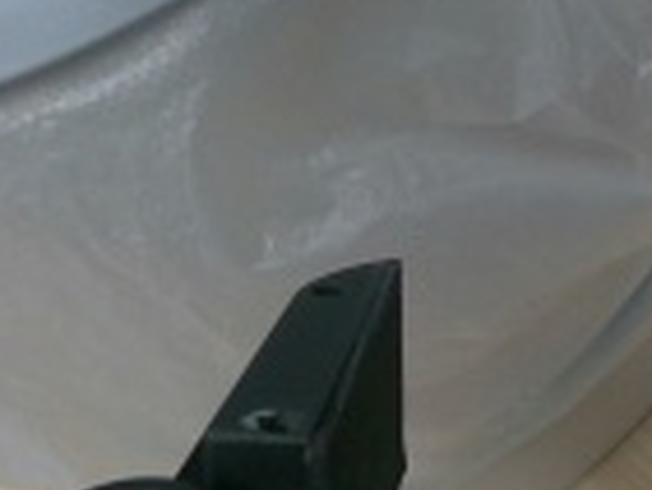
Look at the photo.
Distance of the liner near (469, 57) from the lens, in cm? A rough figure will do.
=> 14 cm
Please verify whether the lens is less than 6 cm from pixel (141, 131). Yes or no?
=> no
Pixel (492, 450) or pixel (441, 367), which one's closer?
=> pixel (441, 367)
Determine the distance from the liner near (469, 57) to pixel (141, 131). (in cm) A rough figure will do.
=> 4 cm
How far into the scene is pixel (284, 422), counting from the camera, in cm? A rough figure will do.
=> 8 cm
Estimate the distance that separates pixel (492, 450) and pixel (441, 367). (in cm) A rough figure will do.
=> 7 cm
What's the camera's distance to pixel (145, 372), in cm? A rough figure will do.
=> 17 cm
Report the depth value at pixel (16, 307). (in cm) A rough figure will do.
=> 16 cm
